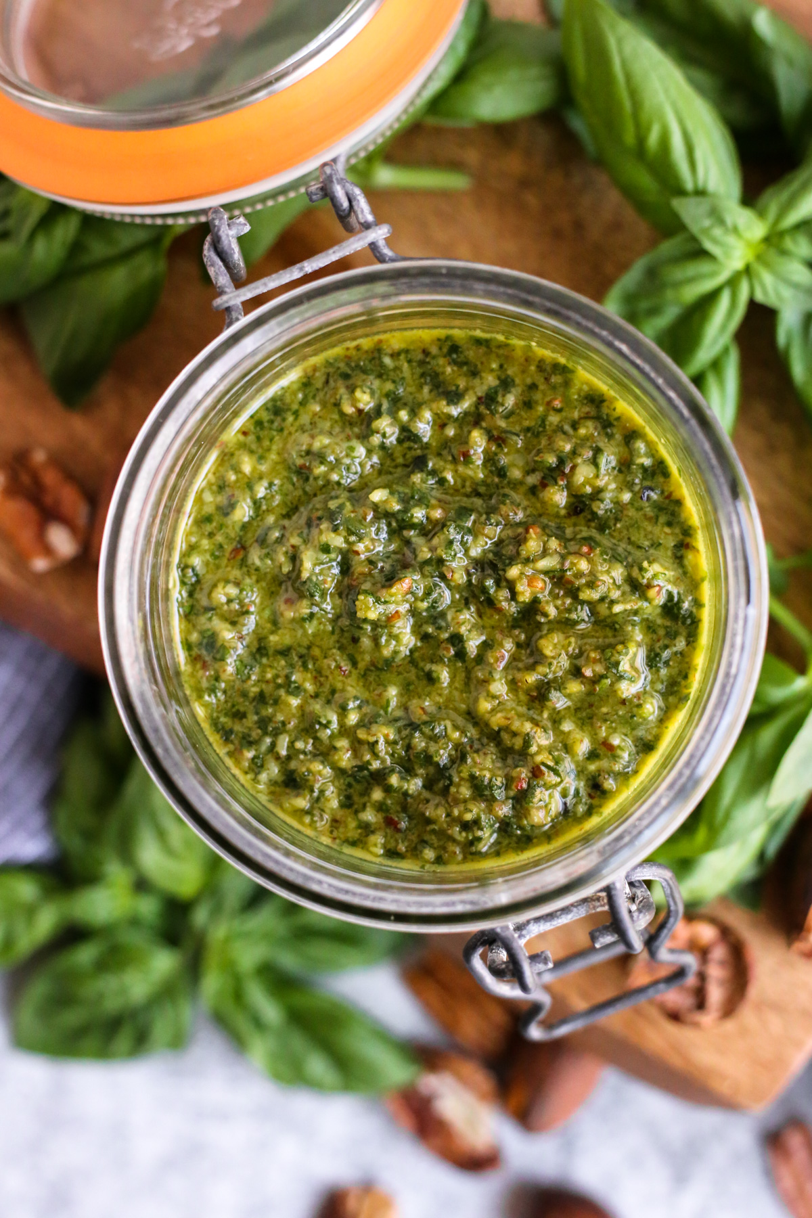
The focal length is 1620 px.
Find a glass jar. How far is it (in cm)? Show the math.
Location: (193, 455)
Endpoints: (149, 420), (714, 776)
Size in the image = √((714 − 149)² + (776 − 420)²) = 668 px
Physical size ≈ 9.6 cm
Depth = focal length × physical size ÷ size in the image = 1620 × 9.6 ÷ 668 = 23.3 cm
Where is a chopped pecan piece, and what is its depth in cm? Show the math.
Location: (450, 1110)
Endpoints: (420, 1050), (486, 1170)
Size in the image = √((486 − 420)² + (1170 − 1050)²) = 137 px
Physical size ≈ 2.8 cm
Depth = focal length × physical size ÷ size in the image = 1620 × 2.8 ÷ 137 = 33.1 cm
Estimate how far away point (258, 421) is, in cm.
24.2
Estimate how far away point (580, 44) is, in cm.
25.1
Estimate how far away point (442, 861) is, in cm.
23.3
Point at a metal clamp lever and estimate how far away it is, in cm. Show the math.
Location: (606, 945)
Endpoints: (482, 986), (682, 913)
Size in the image = √((682 − 482)² + (986 − 913)²) = 213 px
Physical size ≈ 3.0 cm
Depth = focal length × physical size ÷ size in the image = 1620 × 3.0 ÷ 213 = 22.8 cm
